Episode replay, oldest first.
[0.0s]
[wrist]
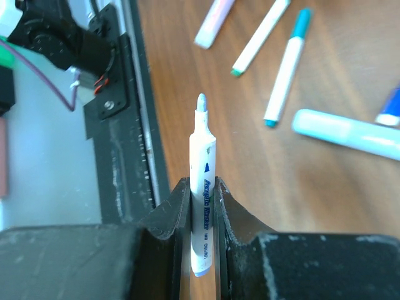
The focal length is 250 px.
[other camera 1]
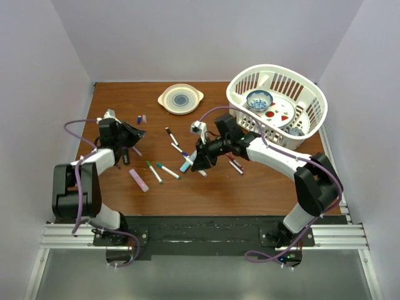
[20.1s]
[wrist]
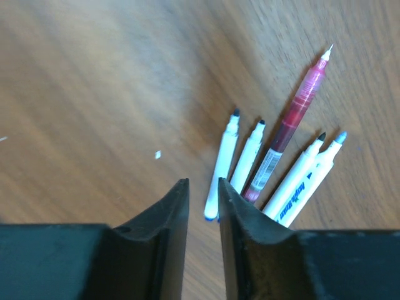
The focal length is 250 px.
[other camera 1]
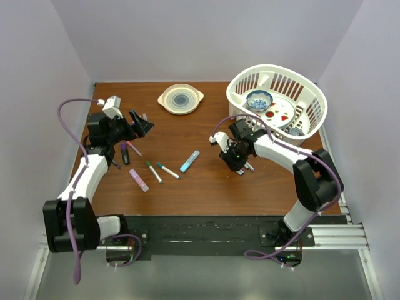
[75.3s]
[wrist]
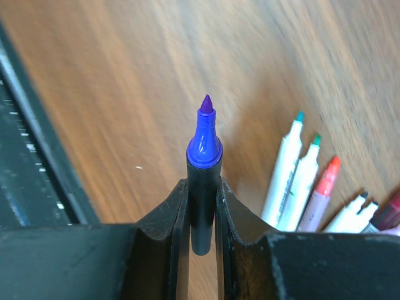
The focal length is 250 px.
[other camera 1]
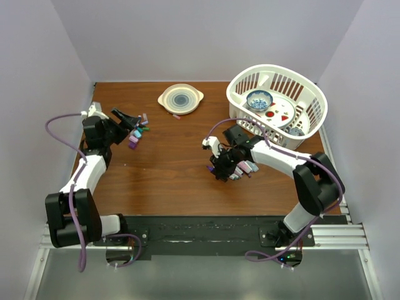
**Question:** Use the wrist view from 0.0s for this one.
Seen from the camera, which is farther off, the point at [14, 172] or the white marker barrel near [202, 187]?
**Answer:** The more distant is the point at [14, 172].

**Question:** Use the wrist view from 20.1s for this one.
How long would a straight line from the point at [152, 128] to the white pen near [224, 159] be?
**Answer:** Estimated: 5.1 cm.

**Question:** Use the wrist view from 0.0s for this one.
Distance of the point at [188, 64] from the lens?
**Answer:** I'd estimate 33.3 cm.

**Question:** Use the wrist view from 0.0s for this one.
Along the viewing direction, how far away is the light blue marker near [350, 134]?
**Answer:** I'd say 20.9 cm.

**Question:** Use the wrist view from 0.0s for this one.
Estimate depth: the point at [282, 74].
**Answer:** 25.4 cm, roughly.

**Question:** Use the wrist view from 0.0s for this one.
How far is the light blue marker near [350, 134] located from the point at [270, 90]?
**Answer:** Somewhere around 9.5 cm.

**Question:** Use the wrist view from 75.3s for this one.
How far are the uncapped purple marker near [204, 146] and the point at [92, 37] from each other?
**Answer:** Approximately 15.5 cm.

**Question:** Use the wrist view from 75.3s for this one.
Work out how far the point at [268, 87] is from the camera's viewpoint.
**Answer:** The camera is 16.5 cm from the point at [268, 87].

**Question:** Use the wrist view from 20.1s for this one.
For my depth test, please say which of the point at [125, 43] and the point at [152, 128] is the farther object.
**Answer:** That would be the point at [152, 128].

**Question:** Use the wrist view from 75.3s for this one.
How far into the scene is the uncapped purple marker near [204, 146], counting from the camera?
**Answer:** Estimated at 10.4 cm.

